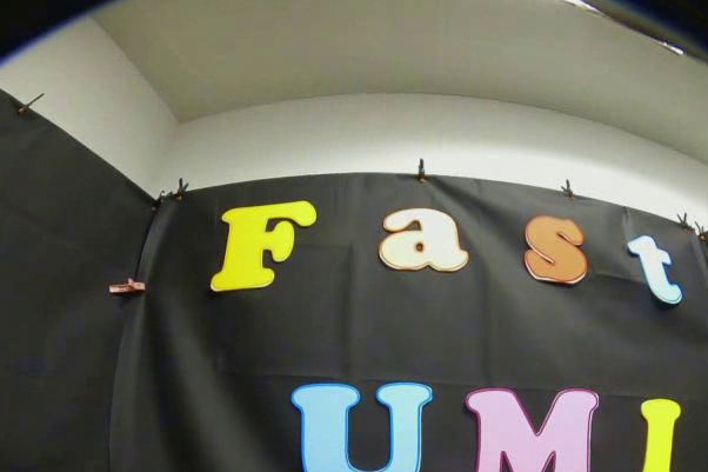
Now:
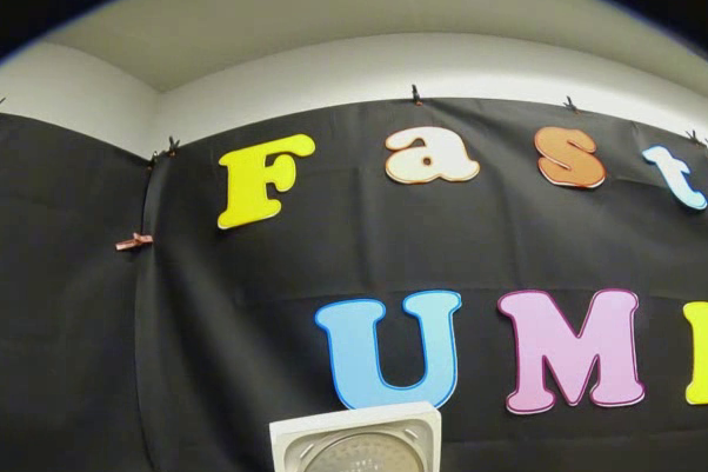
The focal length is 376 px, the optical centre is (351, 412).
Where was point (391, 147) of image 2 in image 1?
[387, 228]
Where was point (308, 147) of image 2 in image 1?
[309, 217]
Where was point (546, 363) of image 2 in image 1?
[504, 458]
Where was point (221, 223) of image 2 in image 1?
[214, 284]
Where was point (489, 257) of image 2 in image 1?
[464, 352]
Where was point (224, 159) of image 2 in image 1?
[227, 215]
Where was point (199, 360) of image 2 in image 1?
[173, 418]
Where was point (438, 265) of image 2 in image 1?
[414, 357]
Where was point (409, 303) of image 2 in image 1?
[383, 392]
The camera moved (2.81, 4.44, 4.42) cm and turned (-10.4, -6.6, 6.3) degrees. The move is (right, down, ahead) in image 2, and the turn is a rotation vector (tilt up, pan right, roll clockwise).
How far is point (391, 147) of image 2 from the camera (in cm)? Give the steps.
In image 1: (387, 228)
Lens distortion: too large to triangulate
Estimated depth ≈ 74.7 cm
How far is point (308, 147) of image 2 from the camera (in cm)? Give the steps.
In image 1: (309, 217)
Lens distortion: too large to triangulate
Estimated depth ≈ 78.4 cm
